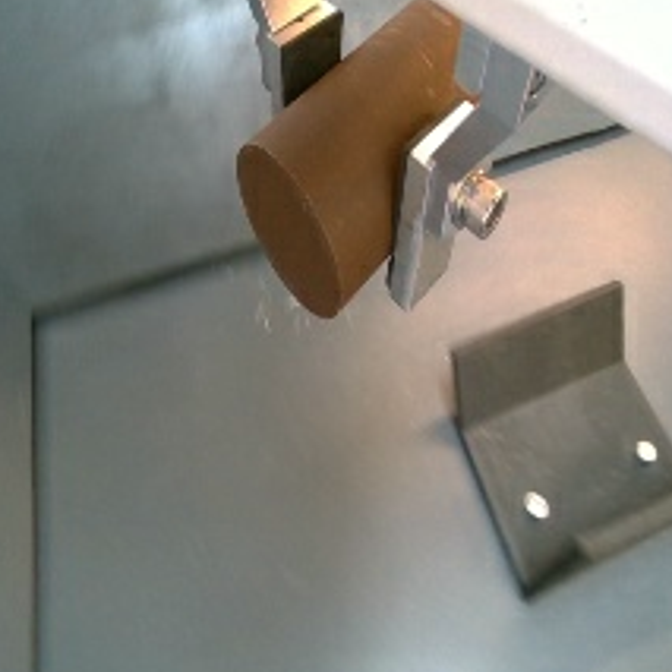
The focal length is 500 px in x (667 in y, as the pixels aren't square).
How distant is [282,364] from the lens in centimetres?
32.6

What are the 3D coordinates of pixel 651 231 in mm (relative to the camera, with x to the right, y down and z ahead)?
(243, -60, 382)

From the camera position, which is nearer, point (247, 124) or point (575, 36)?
point (575, 36)

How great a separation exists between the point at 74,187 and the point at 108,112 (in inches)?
1.74

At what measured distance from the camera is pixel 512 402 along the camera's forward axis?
0.31 metres

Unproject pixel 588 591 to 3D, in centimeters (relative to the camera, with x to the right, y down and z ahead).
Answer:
(13.8, 10.5, 27.4)

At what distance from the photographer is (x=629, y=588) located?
27.6cm

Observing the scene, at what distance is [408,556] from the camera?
279 millimetres

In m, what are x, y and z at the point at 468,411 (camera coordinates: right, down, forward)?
(0.080, 0.034, 0.300)

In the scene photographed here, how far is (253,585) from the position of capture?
0.886ft

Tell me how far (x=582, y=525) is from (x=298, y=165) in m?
0.24

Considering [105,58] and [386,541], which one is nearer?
[386,541]

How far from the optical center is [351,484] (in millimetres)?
295

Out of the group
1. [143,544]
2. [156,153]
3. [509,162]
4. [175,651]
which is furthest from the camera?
[509,162]

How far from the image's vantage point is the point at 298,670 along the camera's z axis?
0.835 ft

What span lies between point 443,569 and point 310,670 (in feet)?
0.27

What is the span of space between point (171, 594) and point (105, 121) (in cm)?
22.7

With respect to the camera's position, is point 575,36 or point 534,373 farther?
point 534,373

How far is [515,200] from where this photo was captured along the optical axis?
0.39m

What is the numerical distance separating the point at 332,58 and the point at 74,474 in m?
0.24

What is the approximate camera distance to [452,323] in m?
0.34

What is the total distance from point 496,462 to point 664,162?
271 millimetres

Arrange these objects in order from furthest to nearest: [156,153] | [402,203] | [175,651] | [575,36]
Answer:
[156,153]
[175,651]
[402,203]
[575,36]
